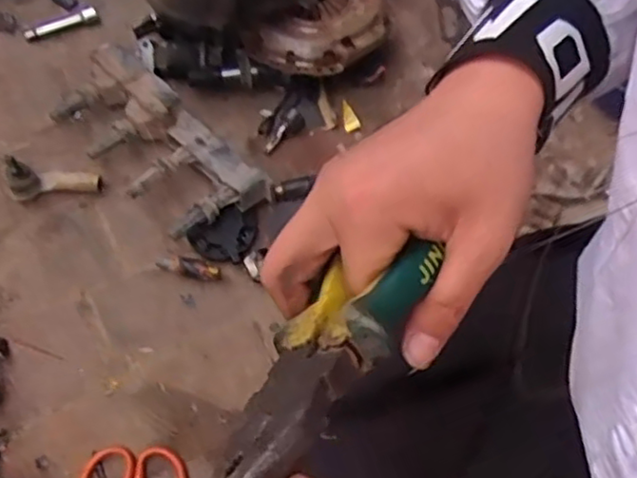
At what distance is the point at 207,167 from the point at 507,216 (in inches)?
23.23

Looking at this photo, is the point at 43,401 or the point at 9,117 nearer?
the point at 43,401

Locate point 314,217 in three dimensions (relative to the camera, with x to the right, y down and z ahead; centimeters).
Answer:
(-0.2, -0.9, 27.8)

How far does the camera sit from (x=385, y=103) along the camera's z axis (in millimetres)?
902

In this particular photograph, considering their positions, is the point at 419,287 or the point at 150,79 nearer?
the point at 419,287

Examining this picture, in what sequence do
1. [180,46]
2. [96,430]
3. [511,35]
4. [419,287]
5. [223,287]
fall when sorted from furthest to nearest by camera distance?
1. [180,46]
2. [223,287]
3. [96,430]
4. [511,35]
5. [419,287]

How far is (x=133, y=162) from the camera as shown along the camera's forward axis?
0.85 metres

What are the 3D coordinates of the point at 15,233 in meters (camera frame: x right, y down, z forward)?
(-0.361, -0.007, 0.797)

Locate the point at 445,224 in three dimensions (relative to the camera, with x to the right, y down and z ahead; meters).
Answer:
(0.050, -0.006, 0.266)

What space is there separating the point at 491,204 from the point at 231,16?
608 mm

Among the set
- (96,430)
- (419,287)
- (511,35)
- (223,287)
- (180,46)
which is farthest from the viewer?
(180,46)

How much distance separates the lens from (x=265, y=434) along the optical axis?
22.1 centimetres

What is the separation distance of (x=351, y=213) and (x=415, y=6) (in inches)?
32.12

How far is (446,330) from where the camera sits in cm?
27.0

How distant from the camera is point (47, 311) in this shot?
0.76 metres

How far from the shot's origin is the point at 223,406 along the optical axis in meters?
0.73

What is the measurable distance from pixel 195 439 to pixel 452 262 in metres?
0.53

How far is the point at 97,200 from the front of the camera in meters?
0.82

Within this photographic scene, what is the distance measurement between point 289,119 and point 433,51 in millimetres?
244

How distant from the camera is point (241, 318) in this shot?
0.77 meters

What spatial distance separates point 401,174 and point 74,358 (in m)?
0.59

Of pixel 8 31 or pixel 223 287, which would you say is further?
pixel 8 31

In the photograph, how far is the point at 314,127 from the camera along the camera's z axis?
36.11 inches
